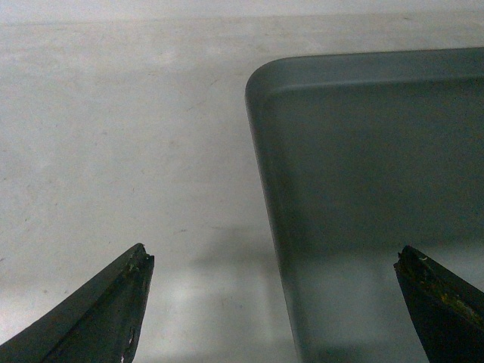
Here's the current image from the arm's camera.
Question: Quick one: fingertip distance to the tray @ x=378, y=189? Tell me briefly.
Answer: The tray @ x=378, y=189 is 7.4 centimetres away.

